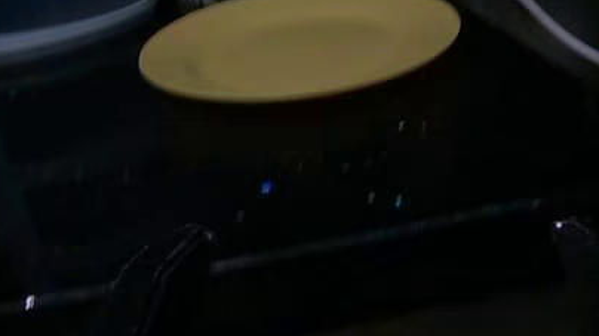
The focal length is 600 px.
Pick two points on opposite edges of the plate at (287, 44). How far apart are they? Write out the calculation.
Actual size ≈ 21.3 cm
Edges: (139, 63), (460, 23)
Size in the image = sqrt((460 - 139)^2 + (63 - 23)^2) = 323 px
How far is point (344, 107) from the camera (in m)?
0.330
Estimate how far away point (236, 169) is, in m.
0.280
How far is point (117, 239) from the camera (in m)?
0.240
